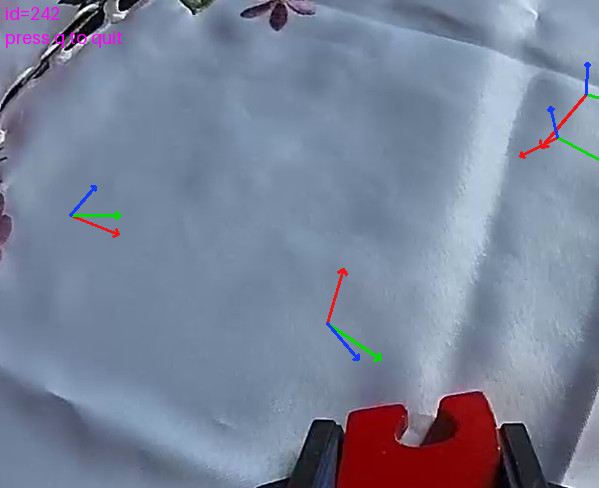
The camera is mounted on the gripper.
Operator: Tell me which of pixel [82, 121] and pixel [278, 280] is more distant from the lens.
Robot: Pixel [82, 121], I'd say.
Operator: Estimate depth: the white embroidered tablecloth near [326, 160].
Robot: Looks like 15.5 cm.
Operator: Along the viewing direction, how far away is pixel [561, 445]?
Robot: 11.0 cm from the camera.
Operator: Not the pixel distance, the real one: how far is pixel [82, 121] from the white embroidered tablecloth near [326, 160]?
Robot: About 8.5 cm apart.
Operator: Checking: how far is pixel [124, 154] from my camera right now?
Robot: It's roughly 16.8 cm from the lens.
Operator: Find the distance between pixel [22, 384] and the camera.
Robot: Close to 13.9 cm.
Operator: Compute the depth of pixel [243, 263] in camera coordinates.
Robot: Close to 14.4 cm.
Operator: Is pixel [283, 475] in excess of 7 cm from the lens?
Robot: yes
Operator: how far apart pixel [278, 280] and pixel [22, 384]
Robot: It's about 7.6 cm.
